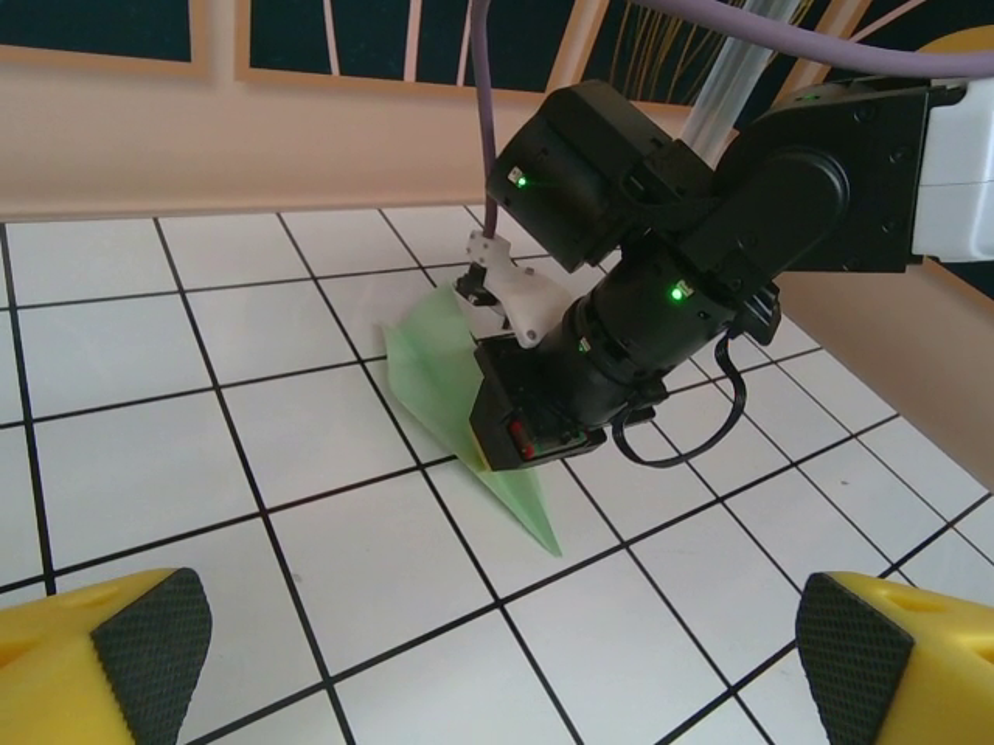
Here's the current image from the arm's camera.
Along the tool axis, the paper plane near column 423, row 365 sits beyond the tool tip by 12.8 inches.
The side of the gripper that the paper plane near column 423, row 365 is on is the left.
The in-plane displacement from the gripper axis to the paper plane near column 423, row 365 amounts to 2.1 inches left and 4.5 inches down.
